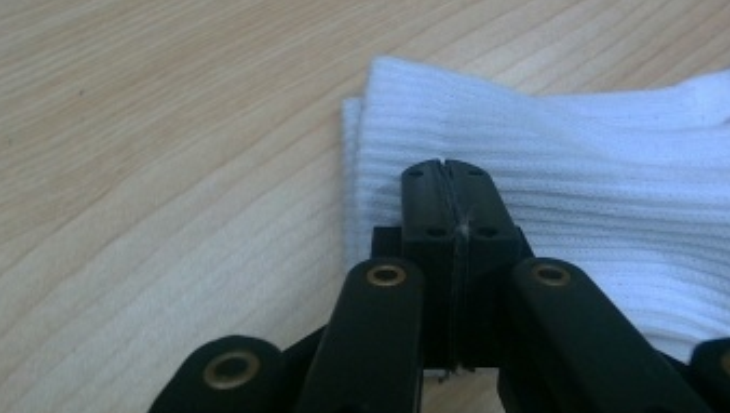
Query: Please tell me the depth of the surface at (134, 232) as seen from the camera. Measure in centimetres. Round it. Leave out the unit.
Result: 13
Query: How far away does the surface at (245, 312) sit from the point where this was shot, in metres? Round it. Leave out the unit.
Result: 0.12
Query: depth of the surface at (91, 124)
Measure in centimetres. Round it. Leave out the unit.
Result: 14
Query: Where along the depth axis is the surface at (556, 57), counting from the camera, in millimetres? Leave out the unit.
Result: 137
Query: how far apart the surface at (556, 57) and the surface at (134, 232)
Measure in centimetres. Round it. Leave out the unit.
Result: 13
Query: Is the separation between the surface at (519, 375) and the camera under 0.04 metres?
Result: No
